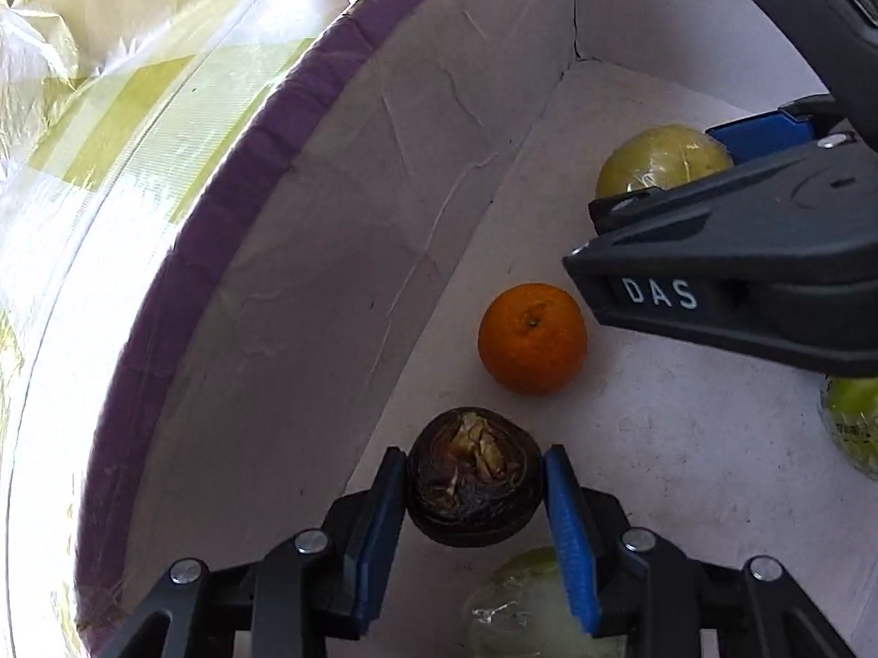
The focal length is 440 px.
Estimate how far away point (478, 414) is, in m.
0.120
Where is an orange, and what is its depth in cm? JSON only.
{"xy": [531, 339], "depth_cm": 13.4}
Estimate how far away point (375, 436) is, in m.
0.165
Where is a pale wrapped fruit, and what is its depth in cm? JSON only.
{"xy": [534, 635], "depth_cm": 10.8}
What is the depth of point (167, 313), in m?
0.064
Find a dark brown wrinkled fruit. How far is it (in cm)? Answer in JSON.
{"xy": [474, 485], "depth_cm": 10.7}
